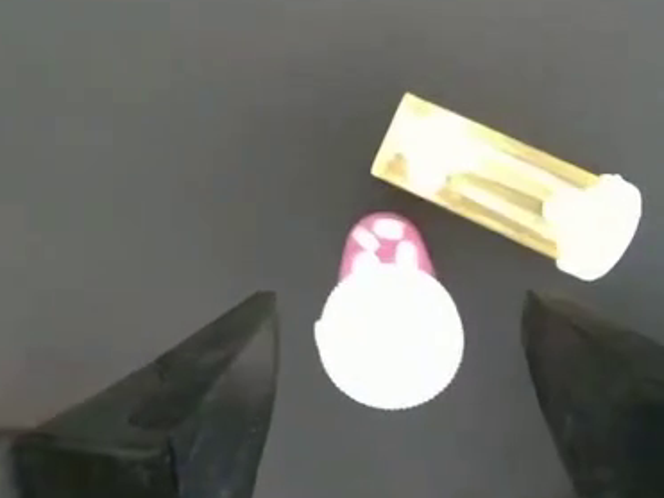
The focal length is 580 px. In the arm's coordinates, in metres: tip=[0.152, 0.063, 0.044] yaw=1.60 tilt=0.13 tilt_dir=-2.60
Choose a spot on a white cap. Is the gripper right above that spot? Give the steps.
White cap: pixel (387, 328)
Going straight down, the gripper lands at: (400, 309)
Gap right in the image ~ -0.002 m
Gap up in the image ~ -0.004 m
Image right, in the arm's axes = (cos(yaw), sin(yaw)) = (cos(1.60), sin(1.60)) = (-0.029, 1.000)
Image up, in the arm's axes = (-sin(yaw), cos(yaw)) = (-1.000, -0.029)
Move = gap right * image right + gap up * image up = -0.002 * (-0.029, 1.000) + (-0.004) * (-1.000, -0.029) = (0.004, -0.002) m
Target = tip + move = (0.152, 0.063) + (0.004, -0.002) = (0.156, 0.061) m
Distance to move = sqrt(0.004**2 + (-0.002)**2) = 0.004 m
Lined up (within 0.02 m)? 0.004 < 0.02, so yes
